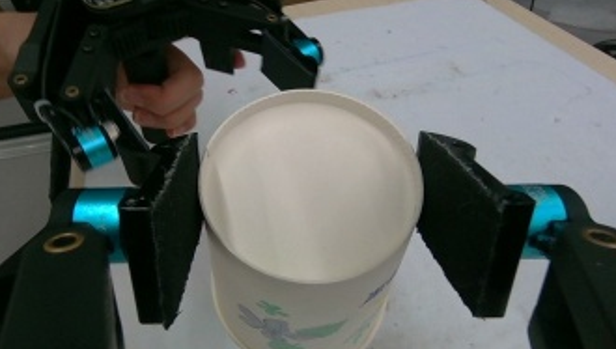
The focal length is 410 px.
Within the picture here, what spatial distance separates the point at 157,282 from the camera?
74mm

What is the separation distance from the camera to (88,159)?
143 millimetres

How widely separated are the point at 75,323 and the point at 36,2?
2809 millimetres

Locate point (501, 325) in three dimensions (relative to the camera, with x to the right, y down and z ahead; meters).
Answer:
(0.113, 0.089, 0.244)

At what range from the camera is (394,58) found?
0.46 metres

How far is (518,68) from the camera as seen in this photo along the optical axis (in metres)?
0.44

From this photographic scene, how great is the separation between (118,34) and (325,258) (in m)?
0.16

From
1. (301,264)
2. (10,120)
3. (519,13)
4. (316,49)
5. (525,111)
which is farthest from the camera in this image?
(10,120)

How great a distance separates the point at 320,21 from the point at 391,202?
46.9 cm

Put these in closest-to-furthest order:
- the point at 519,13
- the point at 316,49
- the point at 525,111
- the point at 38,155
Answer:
the point at 316,49, the point at 525,111, the point at 519,13, the point at 38,155

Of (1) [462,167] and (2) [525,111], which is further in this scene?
(2) [525,111]

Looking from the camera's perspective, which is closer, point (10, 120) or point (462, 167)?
point (462, 167)

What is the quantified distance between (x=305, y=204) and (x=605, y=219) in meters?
0.30

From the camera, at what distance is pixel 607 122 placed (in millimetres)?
380

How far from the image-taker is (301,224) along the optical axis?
8.9 cm

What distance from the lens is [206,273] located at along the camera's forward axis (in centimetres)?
26.3

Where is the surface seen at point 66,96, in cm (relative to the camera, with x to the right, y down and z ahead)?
(-9.3, -3.0, 14.9)

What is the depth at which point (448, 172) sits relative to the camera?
9.3cm

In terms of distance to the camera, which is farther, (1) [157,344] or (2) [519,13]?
(2) [519,13]

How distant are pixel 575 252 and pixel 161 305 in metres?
0.07

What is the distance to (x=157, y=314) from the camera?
7.7 cm

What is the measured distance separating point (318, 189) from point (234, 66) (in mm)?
145

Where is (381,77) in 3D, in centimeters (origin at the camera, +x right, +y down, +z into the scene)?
(7.5, -10.0, 43.0)
